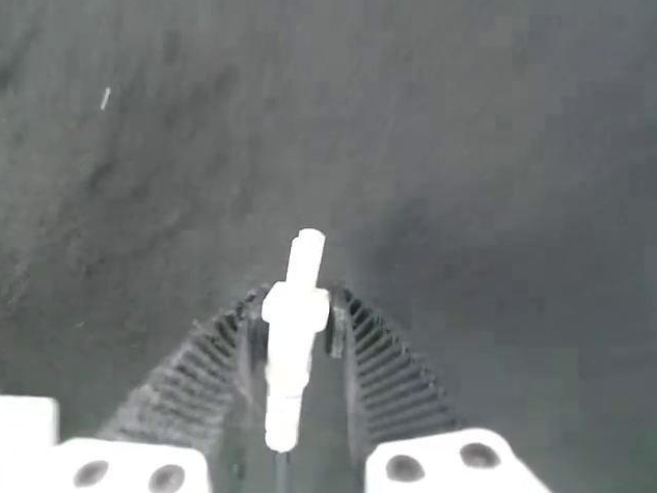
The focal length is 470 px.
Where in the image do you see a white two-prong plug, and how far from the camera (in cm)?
[293,330], 11.6 cm

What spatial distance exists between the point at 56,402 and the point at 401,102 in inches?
6.29

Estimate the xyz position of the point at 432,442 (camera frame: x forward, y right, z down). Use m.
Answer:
(0.078, 0.017, 0.032)

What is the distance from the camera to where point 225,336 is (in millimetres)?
107

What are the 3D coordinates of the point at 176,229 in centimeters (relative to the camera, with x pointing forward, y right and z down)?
(16.2, -5.2, -0.6)

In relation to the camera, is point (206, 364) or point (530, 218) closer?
point (206, 364)

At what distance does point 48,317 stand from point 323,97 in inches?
4.83

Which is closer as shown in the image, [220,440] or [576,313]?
[220,440]

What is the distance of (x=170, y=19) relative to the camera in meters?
0.156

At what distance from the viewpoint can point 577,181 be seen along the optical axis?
0.522 ft

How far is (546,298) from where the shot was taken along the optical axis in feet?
0.534

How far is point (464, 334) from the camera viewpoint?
0.539 ft

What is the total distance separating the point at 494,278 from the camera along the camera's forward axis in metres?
0.162

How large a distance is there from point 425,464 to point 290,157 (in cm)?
11.1

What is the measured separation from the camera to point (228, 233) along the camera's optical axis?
0.162m

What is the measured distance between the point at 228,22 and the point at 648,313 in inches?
6.79

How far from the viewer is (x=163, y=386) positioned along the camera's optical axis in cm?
9.0
